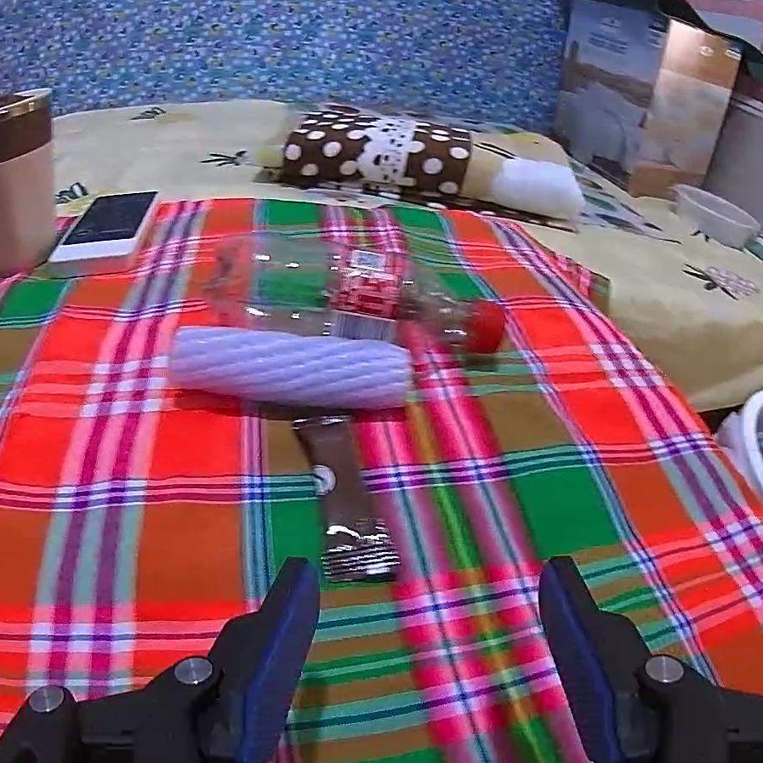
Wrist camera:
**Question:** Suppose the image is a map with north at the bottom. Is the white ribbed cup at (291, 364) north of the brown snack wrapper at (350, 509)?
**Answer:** no

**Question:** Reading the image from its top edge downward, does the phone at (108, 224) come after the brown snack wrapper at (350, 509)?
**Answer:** no

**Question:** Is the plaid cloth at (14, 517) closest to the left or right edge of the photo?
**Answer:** left

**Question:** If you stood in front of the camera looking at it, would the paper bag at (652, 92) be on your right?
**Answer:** no

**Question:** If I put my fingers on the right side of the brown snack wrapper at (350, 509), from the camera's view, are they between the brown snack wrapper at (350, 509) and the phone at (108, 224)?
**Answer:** no

